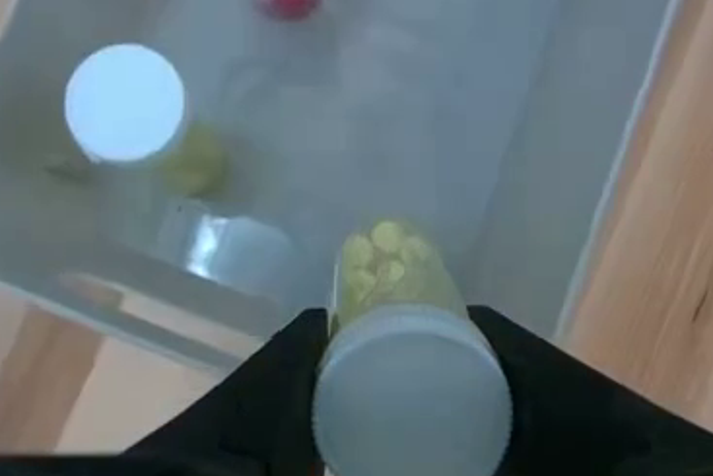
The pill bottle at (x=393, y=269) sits 0.013 meters from the gripper's fingertips.
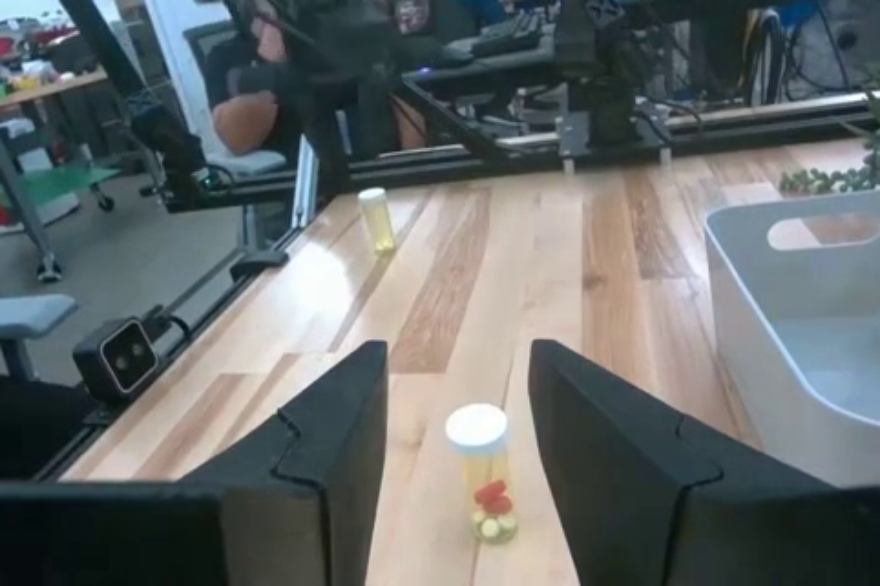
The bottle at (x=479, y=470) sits 0.167 meters from the gripper's fingertips.
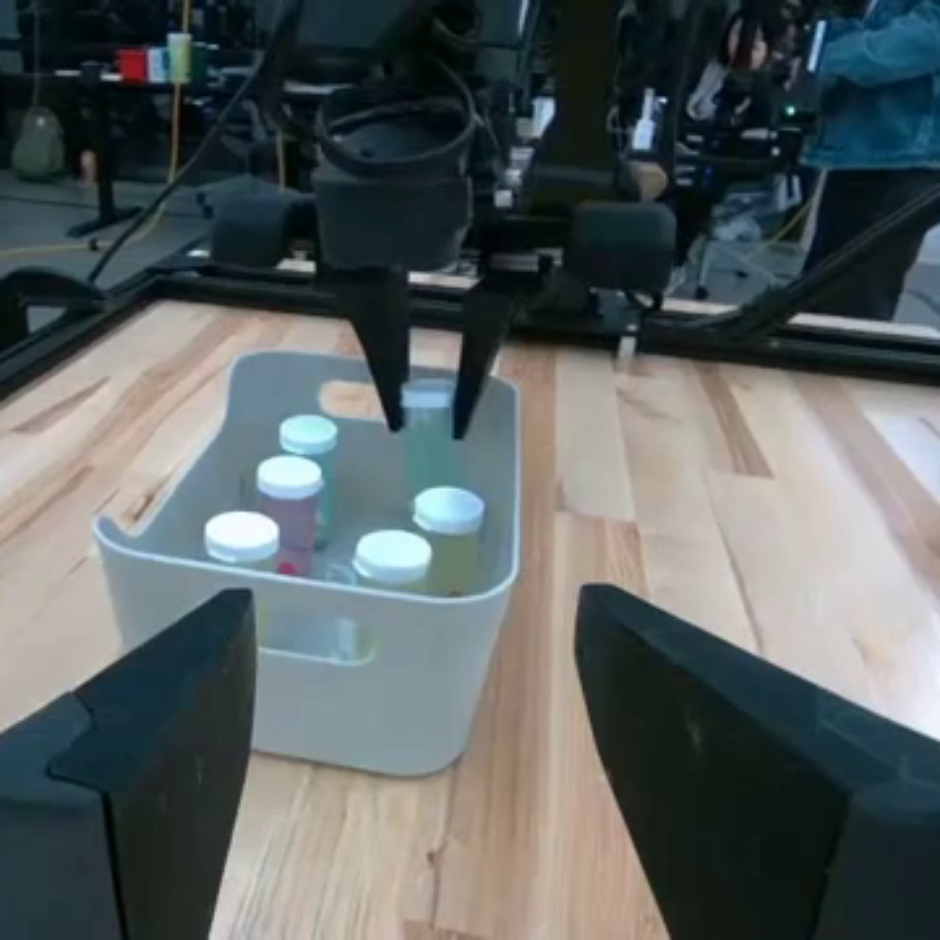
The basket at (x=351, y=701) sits 0.183 meters from the gripper's fingertips.
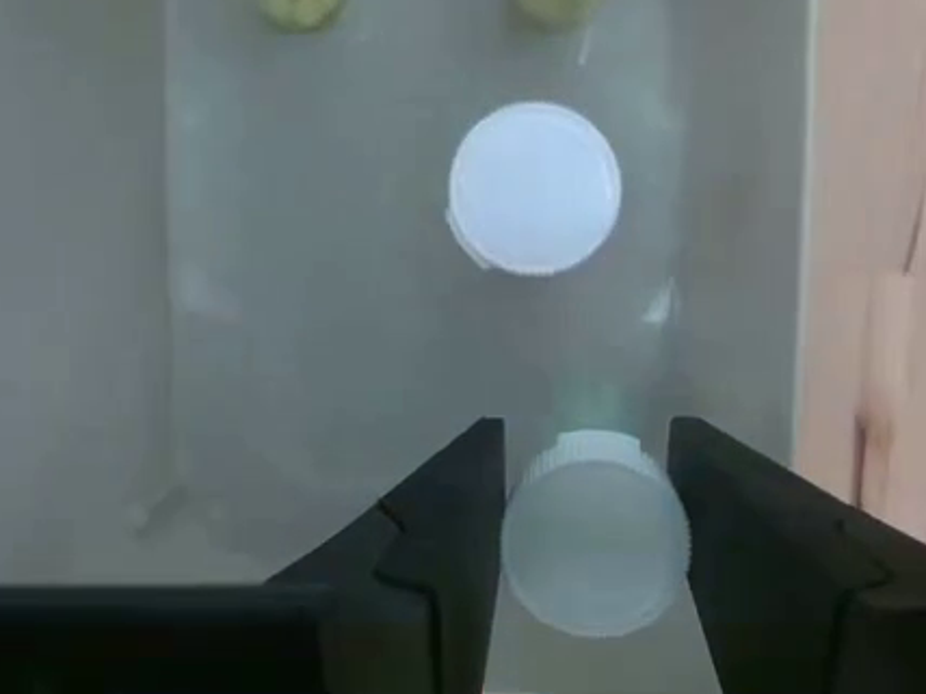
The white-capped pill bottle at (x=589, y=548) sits 0.021 meters from the gripper's fingertips.
